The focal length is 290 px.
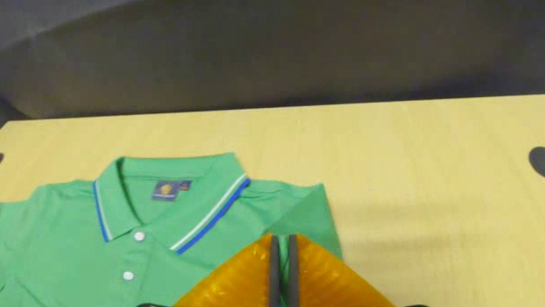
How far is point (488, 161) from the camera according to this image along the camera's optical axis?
0.780 feet

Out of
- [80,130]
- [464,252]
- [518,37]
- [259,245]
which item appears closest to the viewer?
[259,245]

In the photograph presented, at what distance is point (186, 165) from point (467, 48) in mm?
368

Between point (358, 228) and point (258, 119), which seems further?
point (258, 119)

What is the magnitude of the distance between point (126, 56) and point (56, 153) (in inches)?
8.27

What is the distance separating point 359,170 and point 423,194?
6.7 cm

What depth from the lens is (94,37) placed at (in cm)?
29.7

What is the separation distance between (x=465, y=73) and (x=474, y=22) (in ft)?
0.272

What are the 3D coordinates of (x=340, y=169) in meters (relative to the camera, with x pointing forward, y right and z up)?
(0.271, 0.065, -0.018)

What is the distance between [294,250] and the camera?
0.125 metres

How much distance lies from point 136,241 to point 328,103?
29.0cm

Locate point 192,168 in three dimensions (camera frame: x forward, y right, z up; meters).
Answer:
(0.291, -0.084, -0.019)

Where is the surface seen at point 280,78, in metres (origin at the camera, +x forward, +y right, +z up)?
(0.337, 0.010, 0.102)

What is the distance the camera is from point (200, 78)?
343 millimetres

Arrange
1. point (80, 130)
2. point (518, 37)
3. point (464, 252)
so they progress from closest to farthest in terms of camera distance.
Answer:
point (464, 252), point (518, 37), point (80, 130)

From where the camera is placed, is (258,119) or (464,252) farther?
(258,119)

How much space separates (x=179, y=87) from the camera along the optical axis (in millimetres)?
356

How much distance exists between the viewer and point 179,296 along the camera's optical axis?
187 millimetres

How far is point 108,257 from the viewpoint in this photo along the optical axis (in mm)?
218

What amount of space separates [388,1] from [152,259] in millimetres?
362

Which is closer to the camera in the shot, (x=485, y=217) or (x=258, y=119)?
(x=485, y=217)

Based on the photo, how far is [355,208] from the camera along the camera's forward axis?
0.234 metres

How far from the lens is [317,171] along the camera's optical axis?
10.74 inches
